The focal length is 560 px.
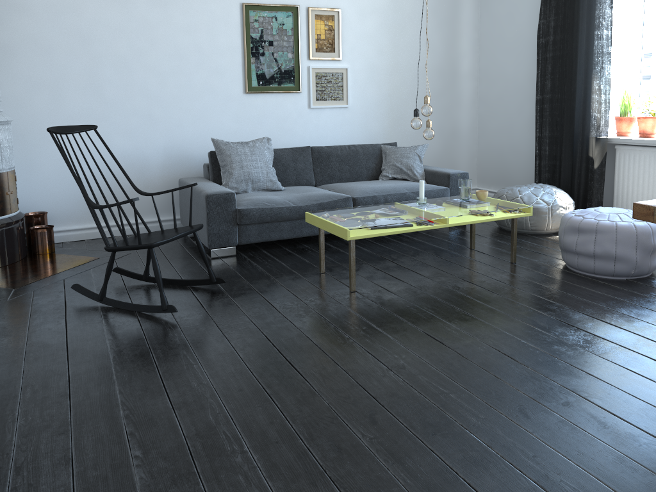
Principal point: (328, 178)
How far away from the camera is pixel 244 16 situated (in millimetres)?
5139

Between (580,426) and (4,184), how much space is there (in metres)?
3.89

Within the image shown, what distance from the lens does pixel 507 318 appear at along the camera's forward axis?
2.88 meters

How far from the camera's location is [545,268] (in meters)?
3.74

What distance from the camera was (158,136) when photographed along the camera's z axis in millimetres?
4956

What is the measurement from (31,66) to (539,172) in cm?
457

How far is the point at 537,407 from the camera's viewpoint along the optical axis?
204cm

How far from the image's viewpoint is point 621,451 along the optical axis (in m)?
1.78

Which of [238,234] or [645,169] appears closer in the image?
[238,234]

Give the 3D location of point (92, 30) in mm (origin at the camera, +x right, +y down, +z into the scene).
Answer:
(-1934, -1219, 4635)

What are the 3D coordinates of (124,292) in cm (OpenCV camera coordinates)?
(-123, 69, 340)

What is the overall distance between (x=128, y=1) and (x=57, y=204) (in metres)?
1.79

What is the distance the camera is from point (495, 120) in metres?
6.20

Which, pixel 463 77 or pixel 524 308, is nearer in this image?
pixel 524 308

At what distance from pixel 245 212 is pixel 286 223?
0.36m

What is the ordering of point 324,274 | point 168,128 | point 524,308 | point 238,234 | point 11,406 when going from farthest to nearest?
point 168,128, point 238,234, point 324,274, point 524,308, point 11,406

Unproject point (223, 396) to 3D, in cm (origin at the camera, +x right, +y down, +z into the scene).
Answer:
(-40, 83, 216)

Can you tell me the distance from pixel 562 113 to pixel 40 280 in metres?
4.50

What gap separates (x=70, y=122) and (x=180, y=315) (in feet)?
7.94

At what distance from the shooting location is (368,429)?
192 centimetres

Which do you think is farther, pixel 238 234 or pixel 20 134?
pixel 20 134

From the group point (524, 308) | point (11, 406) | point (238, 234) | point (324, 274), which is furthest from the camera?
point (238, 234)

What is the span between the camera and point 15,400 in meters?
2.15
